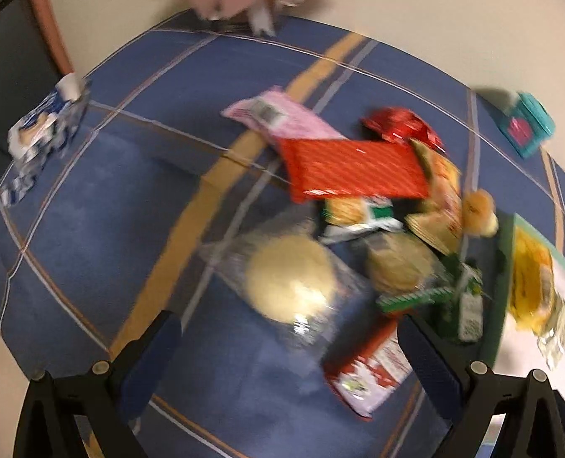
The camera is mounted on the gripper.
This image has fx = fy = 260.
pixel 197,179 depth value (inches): 9
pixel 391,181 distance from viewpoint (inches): 7
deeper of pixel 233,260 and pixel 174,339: pixel 233,260
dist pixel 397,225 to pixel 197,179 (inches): 7
